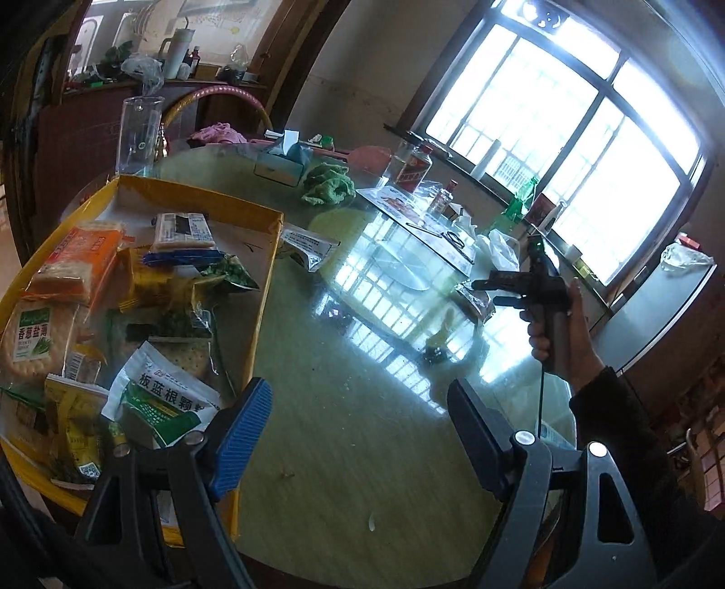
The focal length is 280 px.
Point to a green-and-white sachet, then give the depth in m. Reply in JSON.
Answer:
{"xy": [158, 394], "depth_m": 0.132}

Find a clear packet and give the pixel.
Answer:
[308, 244]

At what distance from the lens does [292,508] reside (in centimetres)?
17.3

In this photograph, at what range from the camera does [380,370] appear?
1.027 feet

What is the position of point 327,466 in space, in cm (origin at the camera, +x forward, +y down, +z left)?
(21.2, 13.7, 2.7)

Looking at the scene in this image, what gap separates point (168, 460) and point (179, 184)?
301 mm

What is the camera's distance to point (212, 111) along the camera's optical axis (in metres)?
1.014

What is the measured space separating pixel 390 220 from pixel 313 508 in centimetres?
52.3

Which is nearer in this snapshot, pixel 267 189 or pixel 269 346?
pixel 269 346

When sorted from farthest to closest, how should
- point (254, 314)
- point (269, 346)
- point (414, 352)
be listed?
point (414, 352), point (269, 346), point (254, 314)

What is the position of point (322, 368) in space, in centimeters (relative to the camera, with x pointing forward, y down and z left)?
(28.0, 6.3, 3.7)

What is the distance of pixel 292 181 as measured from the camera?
0.450m

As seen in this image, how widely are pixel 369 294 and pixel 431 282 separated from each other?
0.494 feet

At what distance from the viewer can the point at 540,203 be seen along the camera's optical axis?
1321mm

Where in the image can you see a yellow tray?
(268, 253)

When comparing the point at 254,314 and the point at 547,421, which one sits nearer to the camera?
the point at 254,314

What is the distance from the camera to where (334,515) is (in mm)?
182

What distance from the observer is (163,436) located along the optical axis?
0.364ft

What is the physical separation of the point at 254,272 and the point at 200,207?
0.361 feet

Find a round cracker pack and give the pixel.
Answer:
(32, 335)

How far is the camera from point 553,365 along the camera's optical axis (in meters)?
0.303
